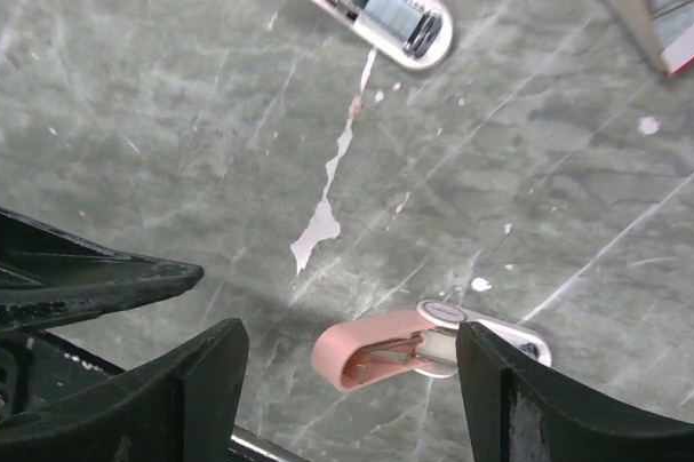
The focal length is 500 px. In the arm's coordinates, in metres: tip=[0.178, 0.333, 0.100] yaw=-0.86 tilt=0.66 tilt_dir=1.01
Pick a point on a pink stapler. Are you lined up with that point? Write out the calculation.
Pink stapler: at (380, 345)
Going straight down, the gripper lands at: (402, 264)
Error right in the image ≈ -0.001 m
Error up in the image ≈ -0.024 m
Image right, in the arm's axes = (cos(yaw), sin(yaw)) = (cos(-0.86), sin(-0.86)) = (0.652, -0.758)
Image up, in the arm's axes = (-sin(yaw), cos(yaw)) = (0.758, 0.652)
Move = error right × image right + error up × image up = -0.001 × (0.652, -0.758) + (-0.024) × (0.758, 0.652) = (-0.019, -0.015) m
New position = tip + move = (0.178, 0.333) + (-0.019, -0.015) = (0.159, 0.318) m
Length of the move = √((-0.019)² + (-0.015)²) = 0.024 m
Lined up (within 0.02 m)? 0.024 ≥ 0.02, so no
